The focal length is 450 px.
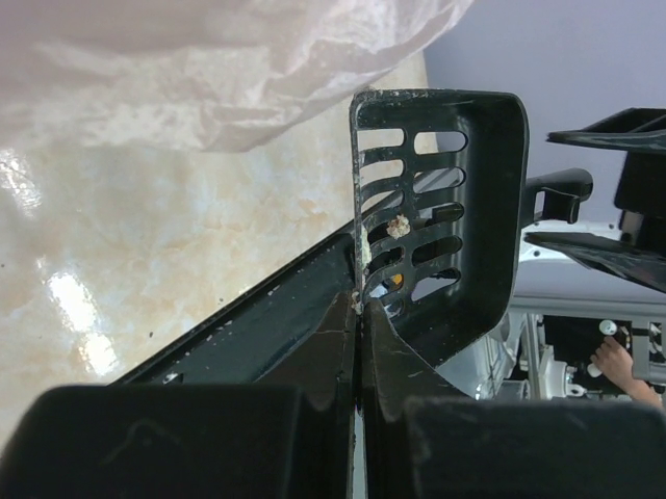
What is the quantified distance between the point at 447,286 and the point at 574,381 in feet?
4.66

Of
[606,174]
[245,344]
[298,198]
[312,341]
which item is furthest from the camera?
[606,174]

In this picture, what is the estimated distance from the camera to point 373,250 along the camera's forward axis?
0.17 m

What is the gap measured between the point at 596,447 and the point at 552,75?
0.79 metres

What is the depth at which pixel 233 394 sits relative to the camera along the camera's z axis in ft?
0.11

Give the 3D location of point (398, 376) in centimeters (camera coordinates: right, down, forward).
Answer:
(1.2, 2.3, 8.1)

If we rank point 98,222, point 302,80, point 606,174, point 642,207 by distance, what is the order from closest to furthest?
point 302,80, point 642,207, point 98,222, point 606,174

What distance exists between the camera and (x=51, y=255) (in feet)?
0.90

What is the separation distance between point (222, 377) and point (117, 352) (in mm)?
94

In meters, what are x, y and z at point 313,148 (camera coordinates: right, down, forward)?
(-0.020, -0.108, 0.481)

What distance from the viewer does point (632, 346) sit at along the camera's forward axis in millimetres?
889

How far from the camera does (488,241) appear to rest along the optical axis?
203mm

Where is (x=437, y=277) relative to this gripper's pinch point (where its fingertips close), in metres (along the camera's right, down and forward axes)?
(0.039, -0.007, 0.051)

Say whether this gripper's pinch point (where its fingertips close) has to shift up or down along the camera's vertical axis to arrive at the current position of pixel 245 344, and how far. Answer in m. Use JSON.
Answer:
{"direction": "down", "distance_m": 0.064}

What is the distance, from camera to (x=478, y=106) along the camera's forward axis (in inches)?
7.10

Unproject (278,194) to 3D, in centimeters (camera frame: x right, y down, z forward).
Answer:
(-5.2, -5.2, 43.5)

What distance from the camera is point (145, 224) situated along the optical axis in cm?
32.2

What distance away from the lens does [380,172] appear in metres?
0.17

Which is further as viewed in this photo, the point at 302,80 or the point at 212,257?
the point at 212,257

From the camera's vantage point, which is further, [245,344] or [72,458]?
[245,344]

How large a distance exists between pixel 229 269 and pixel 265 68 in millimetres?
347

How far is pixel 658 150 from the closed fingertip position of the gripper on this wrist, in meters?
0.18

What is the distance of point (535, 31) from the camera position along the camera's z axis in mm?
677

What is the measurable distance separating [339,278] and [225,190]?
0.18m

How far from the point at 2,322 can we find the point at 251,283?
18.7cm

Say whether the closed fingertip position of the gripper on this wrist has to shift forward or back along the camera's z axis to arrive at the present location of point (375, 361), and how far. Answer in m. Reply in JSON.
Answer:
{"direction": "back", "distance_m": 0.060}

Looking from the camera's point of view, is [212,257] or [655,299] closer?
[212,257]
